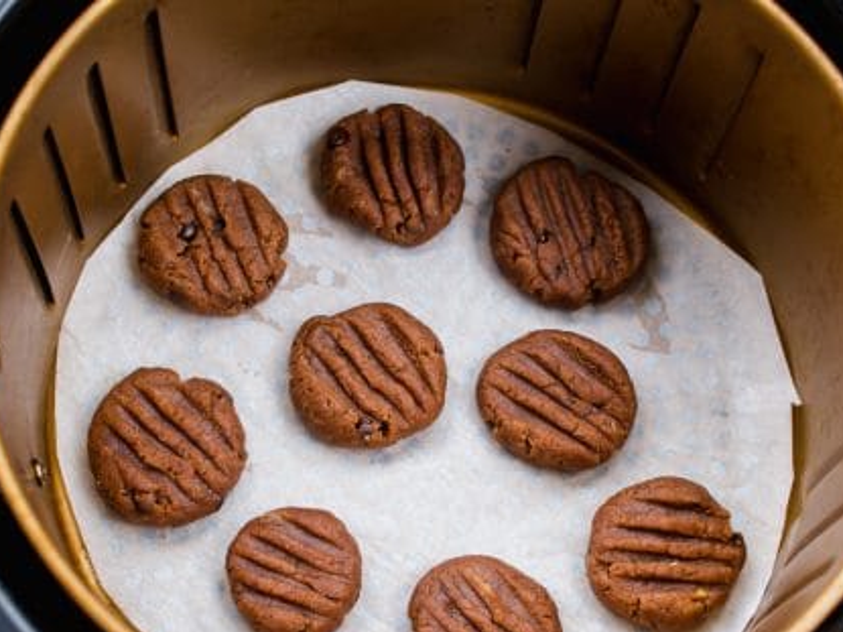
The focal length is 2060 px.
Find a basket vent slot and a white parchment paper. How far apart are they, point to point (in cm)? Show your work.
Basket vent slot: pixel (734, 116), depth ≈ 51.7 cm
White parchment paper: pixel (439, 468), depth ≈ 51.2 cm
Gap across the image ≈ 11.5 cm
Depth gap = 51.7 - 51.2 = 0.5 cm
Total distance = √(gap across the image² + depth gap²) = √(11.5² + 0.5²) = 11.5 cm
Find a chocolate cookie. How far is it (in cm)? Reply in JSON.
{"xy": [557, 401], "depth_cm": 51.5}
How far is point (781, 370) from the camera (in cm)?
52.3
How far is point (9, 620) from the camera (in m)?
0.430
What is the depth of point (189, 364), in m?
0.514
